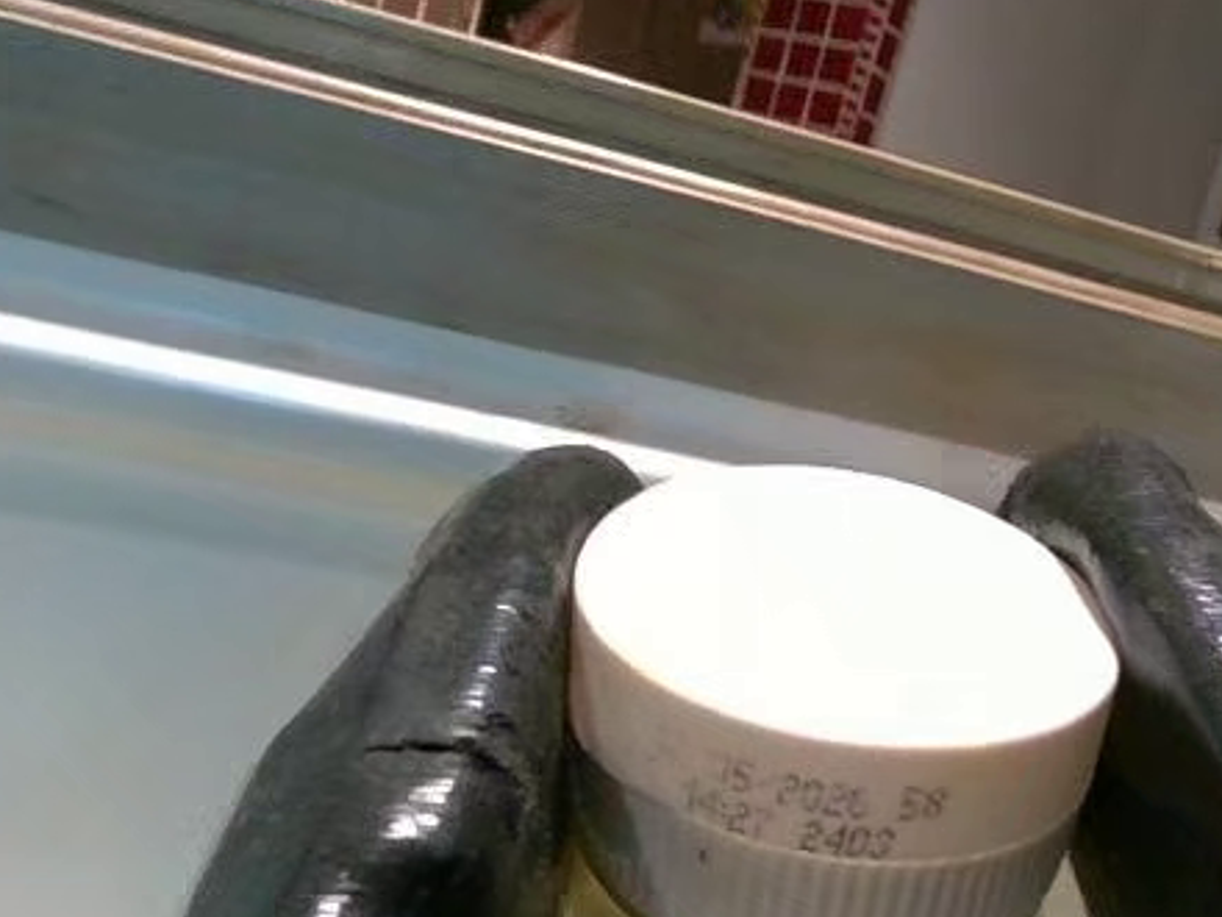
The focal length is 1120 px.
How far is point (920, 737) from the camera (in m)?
0.06
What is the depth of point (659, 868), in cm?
6.6
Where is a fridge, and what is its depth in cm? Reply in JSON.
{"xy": [223, 268], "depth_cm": 13.9}
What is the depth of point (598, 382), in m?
0.15
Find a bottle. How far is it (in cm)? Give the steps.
Pixel: (845, 679)
Edges: (576, 784), (1071, 823)
Apparent size = √((1071 - 576)² + (823 - 784)²) = 497 px
True size ≈ 3.0 cm
Depth = focal length · true size / apparent size = 1120 · 3.0 / 497 = 6.8 cm
